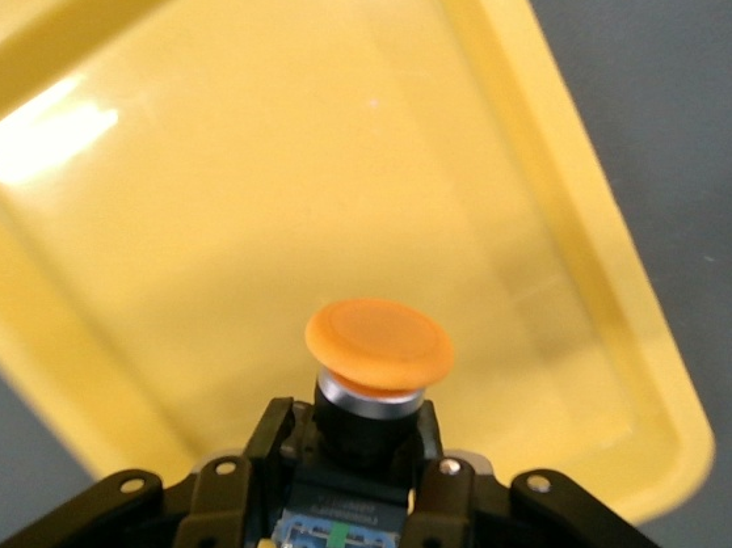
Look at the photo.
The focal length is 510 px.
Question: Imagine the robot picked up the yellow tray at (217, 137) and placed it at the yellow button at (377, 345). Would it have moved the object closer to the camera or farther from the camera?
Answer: closer

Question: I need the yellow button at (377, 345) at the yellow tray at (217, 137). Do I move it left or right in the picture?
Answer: left

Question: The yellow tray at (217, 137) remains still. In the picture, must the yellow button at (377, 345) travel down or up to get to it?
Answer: up

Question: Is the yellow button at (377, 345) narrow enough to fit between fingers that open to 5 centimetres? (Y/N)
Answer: Y.

